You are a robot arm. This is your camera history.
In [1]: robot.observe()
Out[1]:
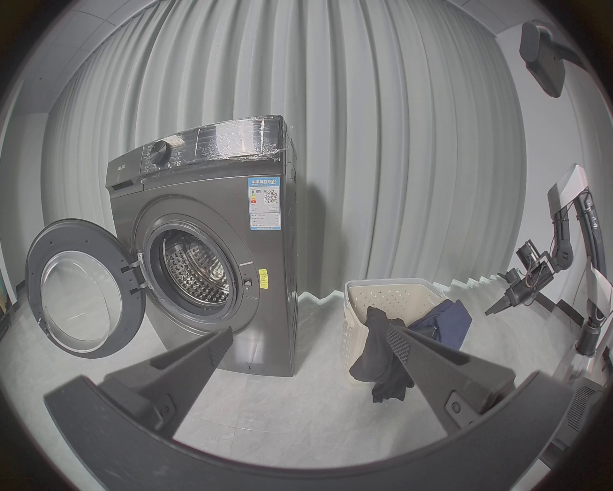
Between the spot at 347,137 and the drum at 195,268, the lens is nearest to the drum at 195,268.
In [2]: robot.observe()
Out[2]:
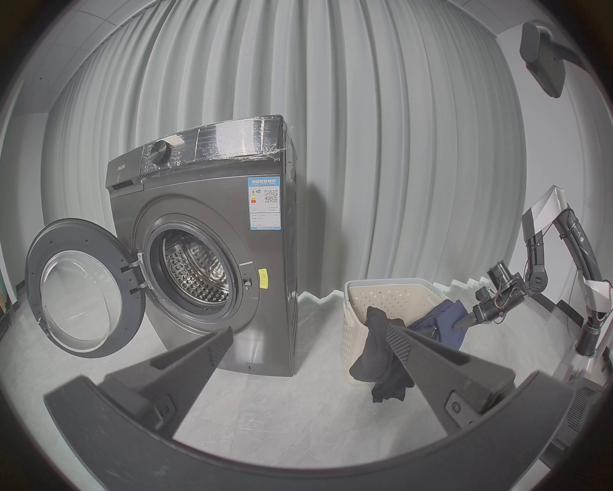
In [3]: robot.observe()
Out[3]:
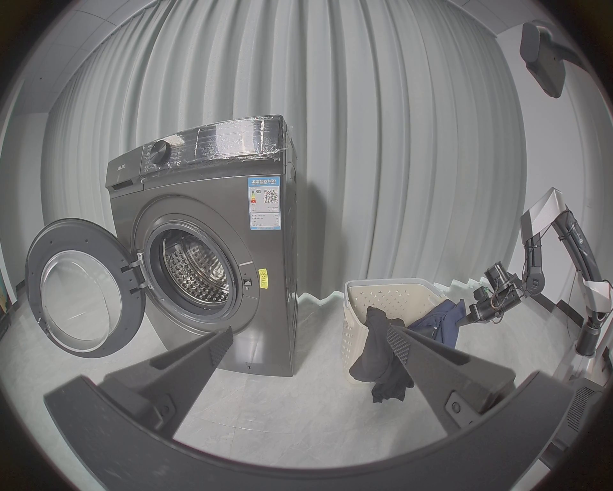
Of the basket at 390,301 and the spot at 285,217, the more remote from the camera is the basket at 390,301.
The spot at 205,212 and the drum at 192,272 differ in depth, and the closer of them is the spot at 205,212.
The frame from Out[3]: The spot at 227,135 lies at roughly 0.281 meters from the camera.
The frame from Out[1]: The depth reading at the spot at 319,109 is 0.707 meters.
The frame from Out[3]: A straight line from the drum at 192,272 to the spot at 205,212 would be 0.379 meters long.
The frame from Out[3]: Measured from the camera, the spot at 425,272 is 1.027 meters away.
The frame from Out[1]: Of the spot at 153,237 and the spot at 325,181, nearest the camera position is the spot at 153,237.
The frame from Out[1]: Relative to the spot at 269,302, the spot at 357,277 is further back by 0.593 meters.
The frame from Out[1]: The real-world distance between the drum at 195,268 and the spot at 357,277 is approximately 0.884 meters.
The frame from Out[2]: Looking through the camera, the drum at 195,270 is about 0.611 meters away.
